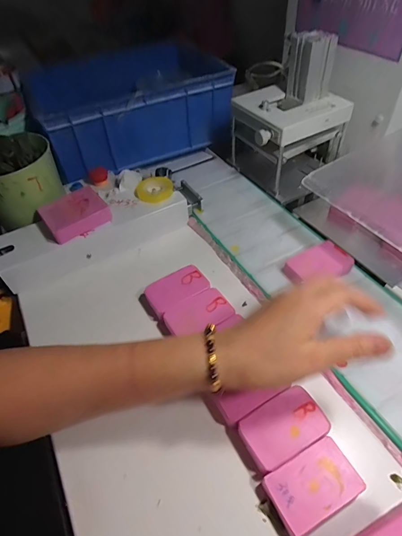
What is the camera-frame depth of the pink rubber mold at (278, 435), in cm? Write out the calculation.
Edge pixels: (248, 452), (316, 404)
Physical span across the view ≈ 7.3 cm
Span in the image = √((316 - 248)² + (452 - 404)²) = 83 px
Focal length ≈ 340 px
Depth = focal length · physical span / span in the image = 340 · 7.3 / 83 = 29.9 cm
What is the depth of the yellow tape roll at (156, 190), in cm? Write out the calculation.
Edge pixels: (134, 190), (173, 190)
Physical span across the view ≈ 5.7 cm
Span in the image = 173 - 134 = 39 px
Depth = focal length · physical span / span in the image = 340 · 5.7 / 39 = 49.7 cm
